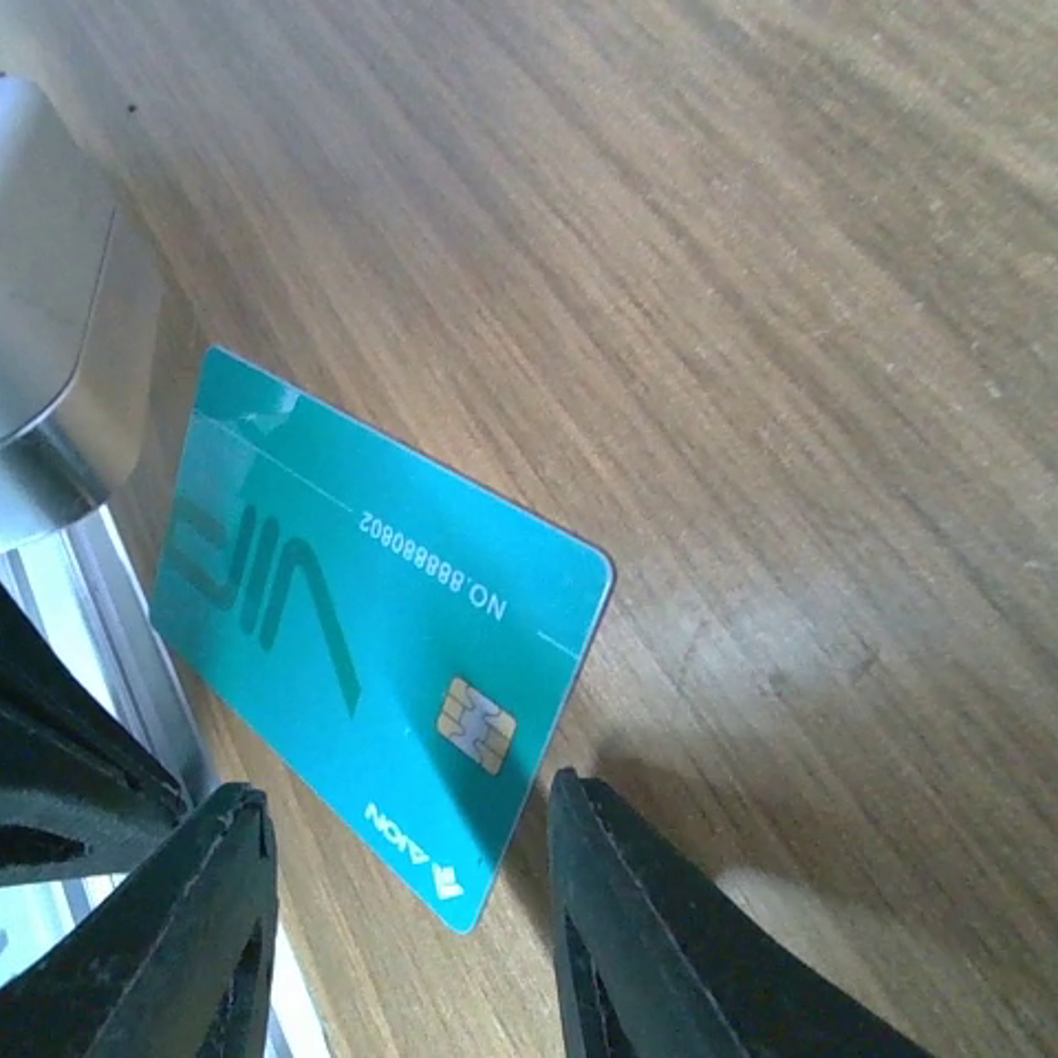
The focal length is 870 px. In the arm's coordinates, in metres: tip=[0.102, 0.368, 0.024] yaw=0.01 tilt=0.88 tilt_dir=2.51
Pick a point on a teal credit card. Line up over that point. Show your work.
Teal credit card: pixel (393, 622)
Going straight down, the gripper lands at: (494, 800)
Offset right in the picture ≈ -0.017 m
Offset up in the picture ≈ 0.021 m
Picture right, in the arm's axes = (cos(yaw), sin(yaw)) = (cos(0.01), sin(0.01)) = (1.000, 0.010)
Picture up, in the arm's axes = (-sin(yaw), cos(yaw)) = (-0.010, 1.000)
Move = offset right * picture right + offset up * picture up = -0.017 * (1.000, 0.010) + 0.021 * (-0.010, 1.000) = (-0.017, 0.021) m
Target = tip + move = (0.102, 0.368) + (-0.017, 0.021) = (0.085, 0.389) m
Length of the move = sqrt((-0.017)^2 + 0.021^2) = 0.027 m
Already lined up (within 0.02 m)? 0.027 >= 0.02, so no
